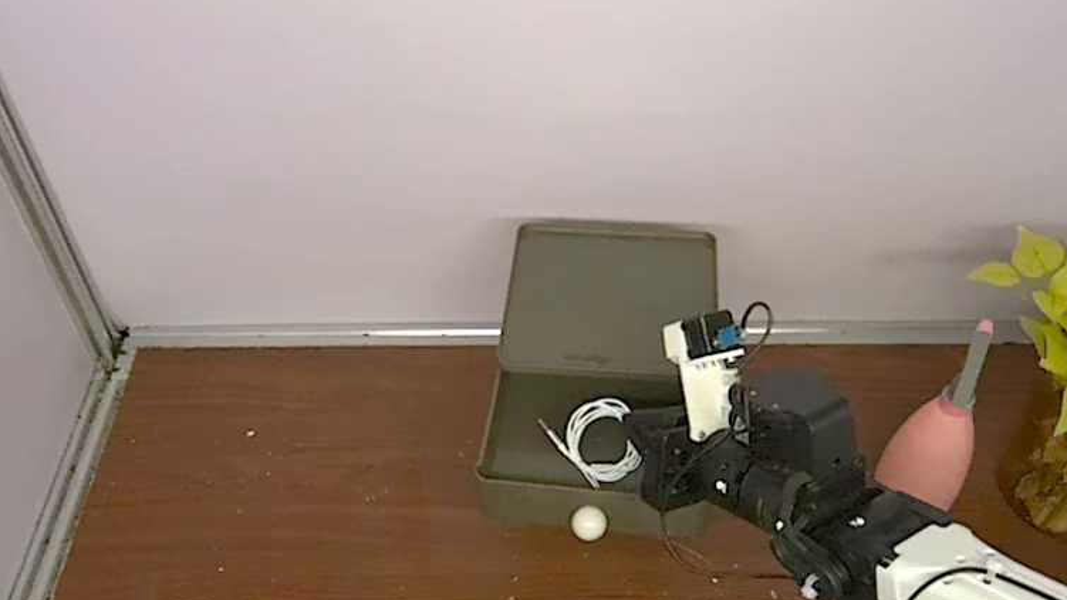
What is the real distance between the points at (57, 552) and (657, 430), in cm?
68.2
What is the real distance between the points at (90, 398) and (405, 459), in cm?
42.8
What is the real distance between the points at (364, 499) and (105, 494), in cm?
28.2
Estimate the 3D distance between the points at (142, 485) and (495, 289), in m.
0.449
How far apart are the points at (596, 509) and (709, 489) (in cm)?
13.1
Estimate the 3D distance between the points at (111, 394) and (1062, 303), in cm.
102.1
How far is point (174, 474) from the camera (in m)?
1.123
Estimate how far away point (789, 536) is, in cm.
66.1
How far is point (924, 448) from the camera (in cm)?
102.0
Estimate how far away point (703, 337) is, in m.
0.744
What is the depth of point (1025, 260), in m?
0.969
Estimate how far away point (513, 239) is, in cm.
102.5
